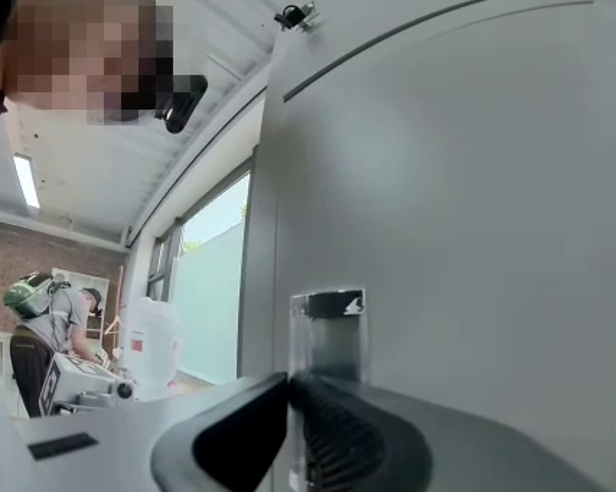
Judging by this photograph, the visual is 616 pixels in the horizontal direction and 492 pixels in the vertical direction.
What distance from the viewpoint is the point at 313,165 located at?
14.4 cm

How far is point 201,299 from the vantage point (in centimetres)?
188.7

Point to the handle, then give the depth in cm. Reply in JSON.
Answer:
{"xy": [326, 329], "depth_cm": 10.4}

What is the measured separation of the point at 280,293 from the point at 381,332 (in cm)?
6.4

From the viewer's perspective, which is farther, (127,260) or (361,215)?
(127,260)

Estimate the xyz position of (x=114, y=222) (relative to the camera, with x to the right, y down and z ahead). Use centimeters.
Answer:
(-335.6, -49.0, 307.3)

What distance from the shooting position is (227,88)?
1.511 m

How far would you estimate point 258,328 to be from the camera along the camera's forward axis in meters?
0.129

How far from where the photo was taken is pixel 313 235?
12.9 cm

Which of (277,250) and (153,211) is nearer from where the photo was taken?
(277,250)

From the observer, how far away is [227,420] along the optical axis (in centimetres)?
5.4

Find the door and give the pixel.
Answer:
(527, 264)

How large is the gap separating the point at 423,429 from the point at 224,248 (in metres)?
1.932

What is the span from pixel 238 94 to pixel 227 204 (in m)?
0.984

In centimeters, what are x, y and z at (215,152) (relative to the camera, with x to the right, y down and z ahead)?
(-78.3, -81.9, 174.5)

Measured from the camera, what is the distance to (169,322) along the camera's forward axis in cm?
100.0

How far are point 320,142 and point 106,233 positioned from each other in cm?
464.4

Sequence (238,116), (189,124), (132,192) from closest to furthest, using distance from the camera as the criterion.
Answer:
(238,116), (189,124), (132,192)

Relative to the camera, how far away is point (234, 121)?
4.990 feet
